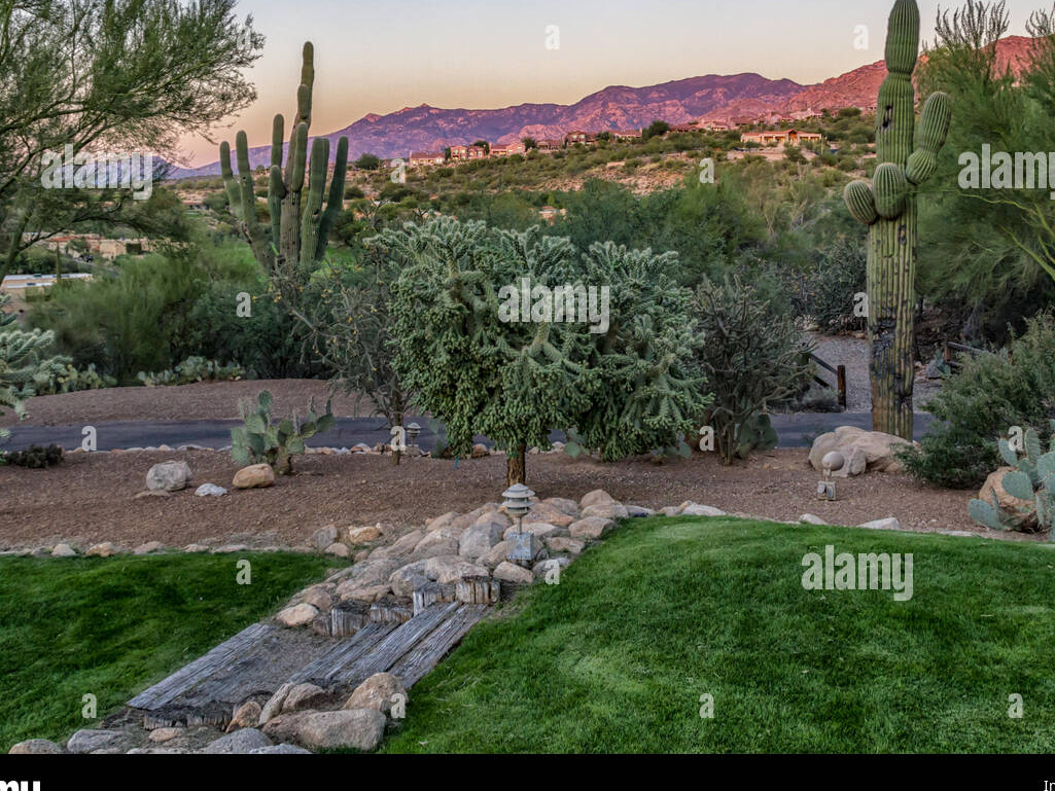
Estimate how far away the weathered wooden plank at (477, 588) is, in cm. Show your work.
Endpoints: (455, 590), (500, 590)
Real span ≈ 27.1 cm
Apparent span = 500 − 455 = 45 px
Focal length ≈ 980 px
Depth = focal length × real span / apparent span = 980 × 27.1 / 45 = 590.2 cm
